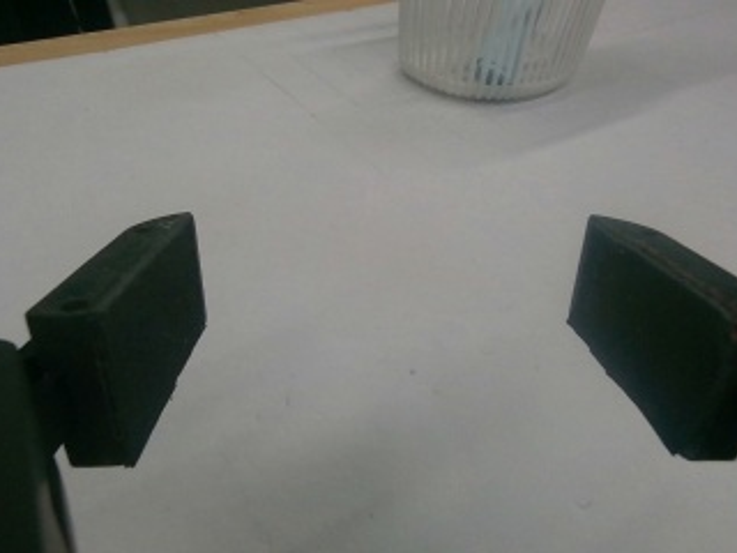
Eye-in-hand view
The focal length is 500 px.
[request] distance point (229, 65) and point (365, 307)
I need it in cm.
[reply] 23.0 cm.
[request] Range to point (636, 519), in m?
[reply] 0.134 m.
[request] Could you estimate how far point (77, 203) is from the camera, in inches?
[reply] 8.5 in.
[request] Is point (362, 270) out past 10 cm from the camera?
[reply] Yes.
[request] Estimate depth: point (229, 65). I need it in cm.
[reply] 32.9 cm.
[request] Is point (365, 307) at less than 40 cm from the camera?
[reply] Yes.
